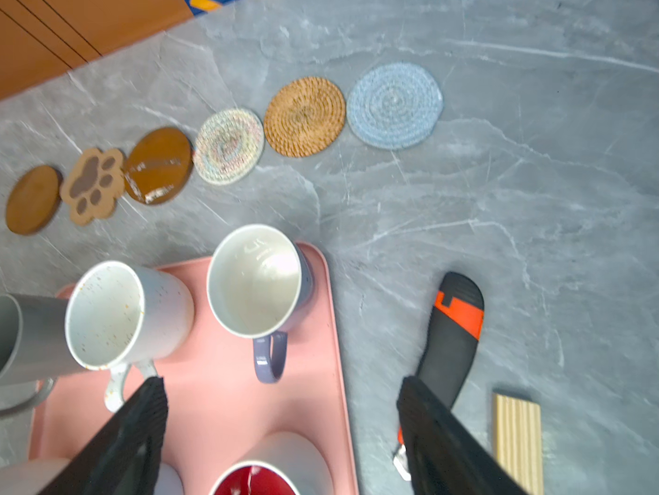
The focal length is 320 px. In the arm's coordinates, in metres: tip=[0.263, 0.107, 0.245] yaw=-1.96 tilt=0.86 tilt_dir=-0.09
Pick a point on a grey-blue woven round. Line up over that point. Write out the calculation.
Grey-blue woven round: at (396, 101)
Where the gripper would land: (362, 350)
Gap right in the image ≈ 0.059 m
Gap up in the image ≈ 0.249 m
Image right, in the arm's axes = (cos(yaw), sin(yaw)) = (cos(-1.96), sin(-1.96)) = (-0.379, -0.925)
Image up, in the arm's axes = (-sin(yaw), cos(yaw)) = (0.925, -0.379)
Move = gap right · image right + gap up · image up = 0.059 · (-0.379, -0.925) + 0.249 · (0.925, -0.379) = (0.208, -0.149) m
Goal = tip + move = (0.263, 0.107) + (0.208, -0.149) = (0.471, -0.042) m
Distance to move = √(0.208² + (-0.149)²) = 0.256 m
Lined up before the move (within 0.02 m)? 0.256 ≥ 0.02, so no
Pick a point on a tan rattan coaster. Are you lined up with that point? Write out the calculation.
Tan rattan coaster: at (305, 112)
Where the gripper would land: (362, 350)
Gap right in the image ≈ -0.049 m
Gap up in the image ≈ 0.259 m
Image right, in the arm's axes = (cos(yaw), sin(yaw)) = (cos(-1.96), sin(-1.96)) = (-0.379, -0.925)
Image up, in the arm's axes = (-sin(yaw), cos(yaw)) = (0.925, -0.379)
Move = gap right · image right + gap up · image up = -0.049 · (-0.379, -0.925) + 0.259 · (0.925, -0.379) = (0.258, -0.053) m
Goal = tip + move = (0.263, 0.107) + (0.258, -0.053) = (0.521, 0.054) m
Distance to move = √(0.258² + (-0.053)²) = 0.263 m
Lined up (within 0.02 m)? 0.263 ≥ 0.02, so no
